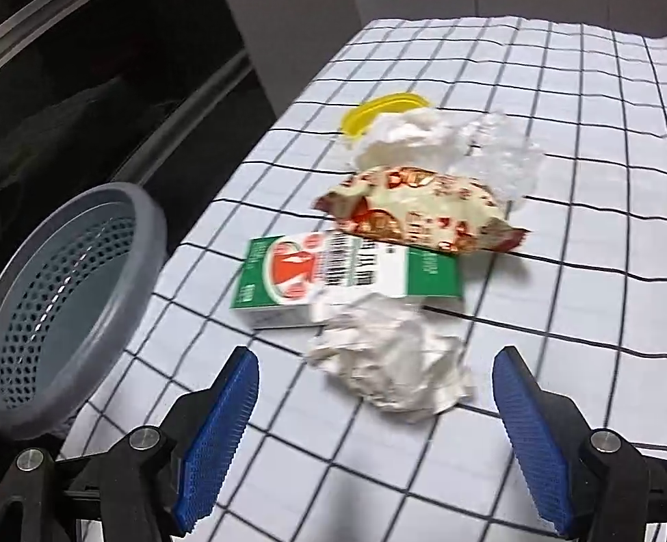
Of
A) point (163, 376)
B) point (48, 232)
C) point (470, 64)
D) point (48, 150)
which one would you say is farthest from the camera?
point (48, 150)

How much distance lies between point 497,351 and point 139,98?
1.998ft

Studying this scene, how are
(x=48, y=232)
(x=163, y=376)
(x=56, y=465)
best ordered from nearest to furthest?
(x=56, y=465) → (x=163, y=376) → (x=48, y=232)

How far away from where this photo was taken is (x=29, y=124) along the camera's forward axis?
0.413 m

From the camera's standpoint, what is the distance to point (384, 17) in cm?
104.5

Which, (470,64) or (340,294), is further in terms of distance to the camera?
(470,64)

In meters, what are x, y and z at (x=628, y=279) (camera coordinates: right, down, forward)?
(0.158, 0.006, 0.186)

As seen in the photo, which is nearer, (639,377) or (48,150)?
(639,377)

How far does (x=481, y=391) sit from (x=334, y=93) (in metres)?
0.323

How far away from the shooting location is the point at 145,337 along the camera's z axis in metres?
0.267

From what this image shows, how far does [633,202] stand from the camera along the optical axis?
21.2 cm

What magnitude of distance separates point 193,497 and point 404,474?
0.126 metres

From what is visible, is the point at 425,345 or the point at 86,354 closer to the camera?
the point at 425,345

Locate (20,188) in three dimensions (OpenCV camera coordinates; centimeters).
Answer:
(-40.9, -9.9, 42.3)

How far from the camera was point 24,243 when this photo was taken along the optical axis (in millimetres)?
386

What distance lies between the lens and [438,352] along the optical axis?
170mm

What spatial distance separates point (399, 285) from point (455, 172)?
0.083 m

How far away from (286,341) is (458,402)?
3.95 inches

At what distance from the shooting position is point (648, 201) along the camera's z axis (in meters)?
0.208

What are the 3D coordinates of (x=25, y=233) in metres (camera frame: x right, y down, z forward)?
(-0.410, -0.044, 0.444)

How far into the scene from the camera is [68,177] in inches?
19.11

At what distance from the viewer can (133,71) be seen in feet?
1.746

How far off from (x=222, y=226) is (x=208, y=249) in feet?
0.073
